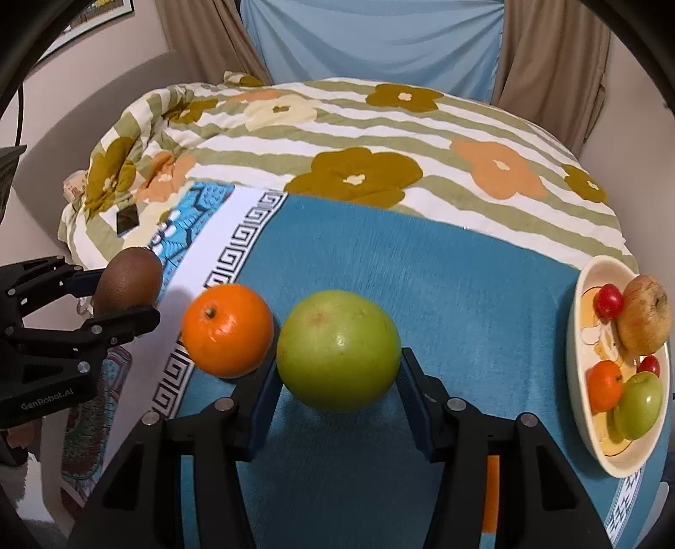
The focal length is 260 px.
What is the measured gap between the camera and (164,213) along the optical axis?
521 mm

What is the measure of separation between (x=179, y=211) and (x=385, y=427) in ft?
0.904

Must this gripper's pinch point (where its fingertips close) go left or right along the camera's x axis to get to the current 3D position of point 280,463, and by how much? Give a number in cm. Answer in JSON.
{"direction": "left", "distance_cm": 3.6}

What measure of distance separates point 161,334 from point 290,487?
0.474ft

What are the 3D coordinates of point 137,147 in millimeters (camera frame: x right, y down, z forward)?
(-667, -464, 562)

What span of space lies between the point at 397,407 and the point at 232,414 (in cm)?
10.1

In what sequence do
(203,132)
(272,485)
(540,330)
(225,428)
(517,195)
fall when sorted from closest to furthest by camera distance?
(225,428) < (272,485) < (540,330) < (517,195) < (203,132)

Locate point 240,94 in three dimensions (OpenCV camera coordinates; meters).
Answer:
(-0.421, -0.817, 0.810)

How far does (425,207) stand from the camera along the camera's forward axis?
1.490ft

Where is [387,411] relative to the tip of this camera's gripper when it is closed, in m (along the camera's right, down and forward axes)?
(0.027, 0.035, 0.007)

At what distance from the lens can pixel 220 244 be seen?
20.4cm

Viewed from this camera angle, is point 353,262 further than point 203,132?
No

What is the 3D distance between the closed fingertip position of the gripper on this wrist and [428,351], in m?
0.060

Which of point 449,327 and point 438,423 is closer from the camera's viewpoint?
point 438,423

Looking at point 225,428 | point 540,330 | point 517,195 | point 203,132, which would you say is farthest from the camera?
point 203,132

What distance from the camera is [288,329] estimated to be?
0.320ft

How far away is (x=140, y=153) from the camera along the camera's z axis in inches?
22.63

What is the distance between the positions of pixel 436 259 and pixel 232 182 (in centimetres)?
55.6

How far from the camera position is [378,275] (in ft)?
0.600

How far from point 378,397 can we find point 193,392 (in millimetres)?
128

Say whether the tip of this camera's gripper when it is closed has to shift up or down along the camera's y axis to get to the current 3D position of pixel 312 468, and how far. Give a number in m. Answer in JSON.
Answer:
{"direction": "down", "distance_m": 0.066}

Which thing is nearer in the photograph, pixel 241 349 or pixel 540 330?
pixel 241 349

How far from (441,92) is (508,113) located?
28.5 cm

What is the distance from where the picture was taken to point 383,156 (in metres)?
0.541

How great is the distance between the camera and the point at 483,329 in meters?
0.157

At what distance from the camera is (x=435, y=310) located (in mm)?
167

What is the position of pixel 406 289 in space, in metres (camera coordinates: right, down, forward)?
(0.047, 0.001, 0.176)
